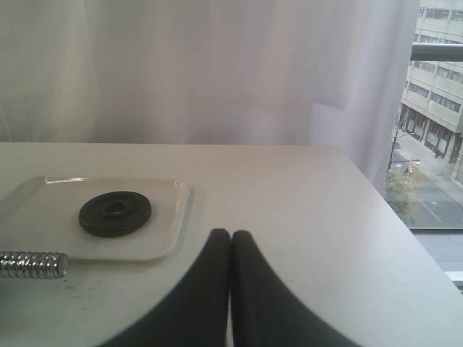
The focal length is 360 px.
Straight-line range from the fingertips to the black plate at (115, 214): 39.5 cm.
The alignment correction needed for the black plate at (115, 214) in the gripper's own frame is 15.1 cm to the left and 16.7 cm down.
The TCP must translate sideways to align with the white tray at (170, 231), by 7.6 cm to the left.
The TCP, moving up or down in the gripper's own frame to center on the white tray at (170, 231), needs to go 18.5 cm down.
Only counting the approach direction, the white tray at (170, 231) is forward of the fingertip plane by 30.9 cm.
